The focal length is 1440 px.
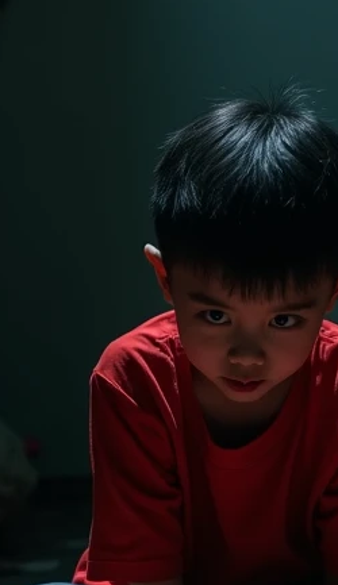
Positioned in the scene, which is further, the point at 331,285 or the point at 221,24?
the point at 221,24

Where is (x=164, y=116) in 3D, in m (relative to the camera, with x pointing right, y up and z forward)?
(-0.01, 0.52, 4.31)

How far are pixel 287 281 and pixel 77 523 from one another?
7.72 feet

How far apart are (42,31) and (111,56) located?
0.21 metres

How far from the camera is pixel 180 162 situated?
165 cm

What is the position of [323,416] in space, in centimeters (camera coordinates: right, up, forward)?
(19, -15, 176)

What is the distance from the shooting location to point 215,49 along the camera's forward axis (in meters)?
4.30

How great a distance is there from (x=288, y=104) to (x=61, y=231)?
260 cm

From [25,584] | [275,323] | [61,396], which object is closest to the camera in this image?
[275,323]

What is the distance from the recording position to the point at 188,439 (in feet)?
5.82

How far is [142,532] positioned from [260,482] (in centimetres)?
16

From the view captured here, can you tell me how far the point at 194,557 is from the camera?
5.98 feet

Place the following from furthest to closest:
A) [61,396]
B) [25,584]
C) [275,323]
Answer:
[61,396] → [25,584] → [275,323]

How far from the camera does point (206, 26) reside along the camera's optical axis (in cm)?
430

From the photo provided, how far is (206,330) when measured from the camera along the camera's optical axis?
1579 millimetres

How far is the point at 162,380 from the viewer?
1765mm

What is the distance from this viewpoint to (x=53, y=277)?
4.31m

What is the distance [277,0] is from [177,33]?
31cm

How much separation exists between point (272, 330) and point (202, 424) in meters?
0.24

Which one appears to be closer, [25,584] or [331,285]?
[331,285]

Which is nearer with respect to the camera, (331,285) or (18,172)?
(331,285)

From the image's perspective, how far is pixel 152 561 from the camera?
5.58 feet

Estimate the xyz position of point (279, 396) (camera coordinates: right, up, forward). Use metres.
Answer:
(0.14, -0.13, 1.77)
